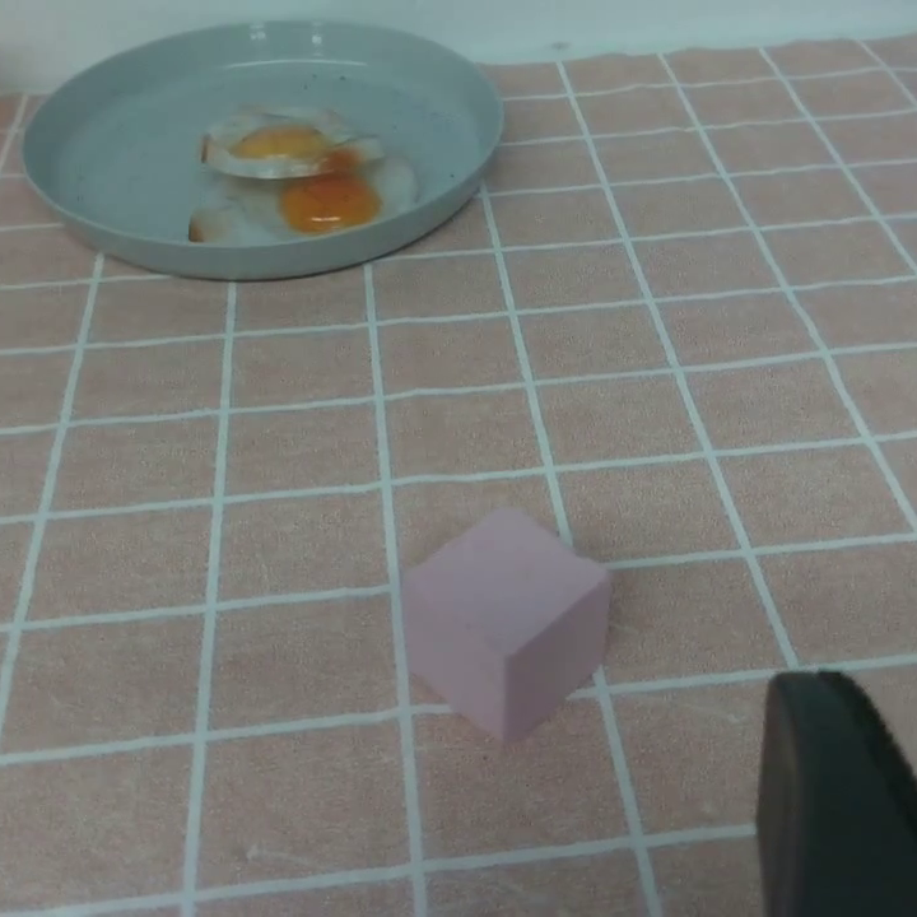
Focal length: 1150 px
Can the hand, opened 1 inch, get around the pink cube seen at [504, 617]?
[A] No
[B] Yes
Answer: [A] No
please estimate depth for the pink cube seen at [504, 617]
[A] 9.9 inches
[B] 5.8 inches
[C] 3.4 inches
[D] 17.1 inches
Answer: [A] 9.9 inches
